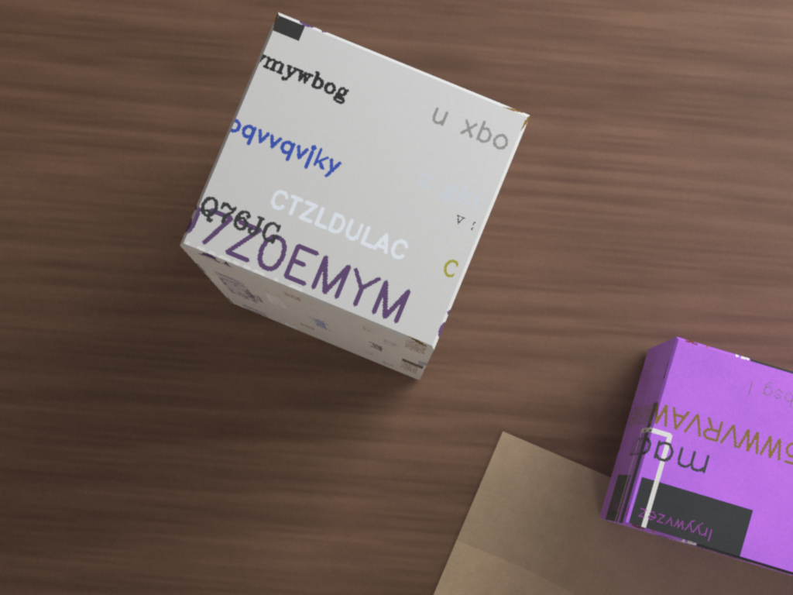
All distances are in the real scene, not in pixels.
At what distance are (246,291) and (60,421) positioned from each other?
0.142 metres

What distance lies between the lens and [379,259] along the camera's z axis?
59.0cm

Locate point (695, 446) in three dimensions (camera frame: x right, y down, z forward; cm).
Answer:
(9.6, 4.8, 71.9)

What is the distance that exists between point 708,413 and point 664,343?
0.129 ft

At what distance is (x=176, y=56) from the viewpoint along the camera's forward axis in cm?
80.6

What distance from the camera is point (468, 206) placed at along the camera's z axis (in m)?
0.592

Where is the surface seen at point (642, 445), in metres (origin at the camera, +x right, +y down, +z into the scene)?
(0.080, 0.048, 0.726)

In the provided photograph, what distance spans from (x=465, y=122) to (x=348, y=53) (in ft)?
0.119

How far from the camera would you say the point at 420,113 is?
1.947 feet

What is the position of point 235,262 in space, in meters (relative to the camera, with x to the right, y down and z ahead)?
(-0.042, -0.009, 0.590)

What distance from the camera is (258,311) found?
0.777 metres

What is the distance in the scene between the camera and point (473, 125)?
0.593 meters

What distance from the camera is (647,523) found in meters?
0.717

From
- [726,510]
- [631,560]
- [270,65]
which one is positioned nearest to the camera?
[270,65]

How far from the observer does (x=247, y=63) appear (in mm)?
806

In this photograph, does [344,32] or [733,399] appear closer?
[733,399]

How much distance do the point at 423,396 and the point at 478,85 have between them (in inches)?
4.48

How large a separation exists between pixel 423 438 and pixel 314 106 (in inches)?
9.00

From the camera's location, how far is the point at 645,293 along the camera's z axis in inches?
31.52

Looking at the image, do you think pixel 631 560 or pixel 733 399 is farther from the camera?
pixel 631 560

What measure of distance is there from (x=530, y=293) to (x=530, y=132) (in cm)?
5.8

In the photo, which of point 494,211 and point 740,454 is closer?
point 740,454

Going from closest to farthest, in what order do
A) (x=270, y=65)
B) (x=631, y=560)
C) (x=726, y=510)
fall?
(x=270, y=65) → (x=726, y=510) → (x=631, y=560)
